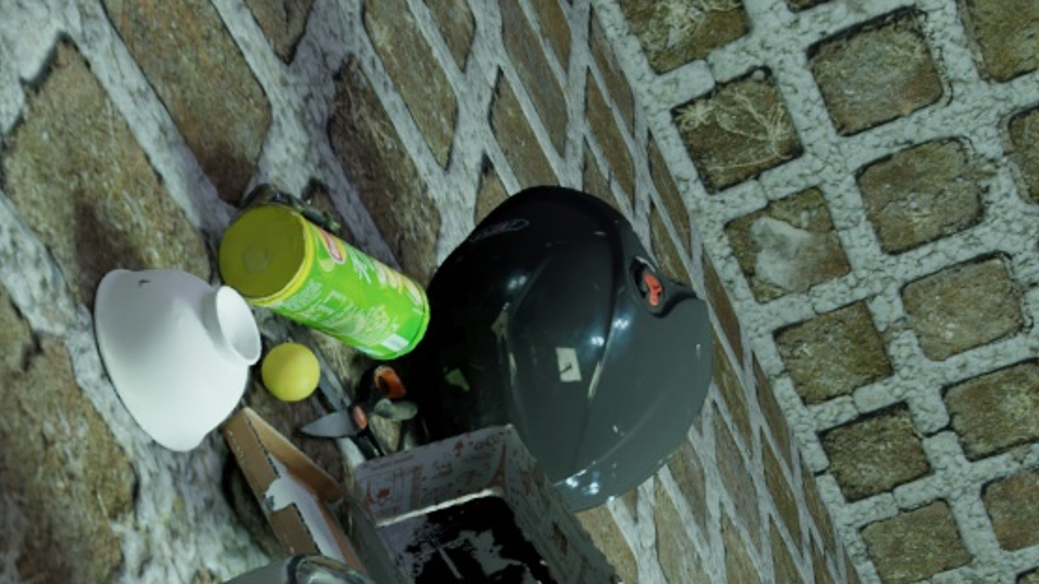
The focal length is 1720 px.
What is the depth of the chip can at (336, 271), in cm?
127.1
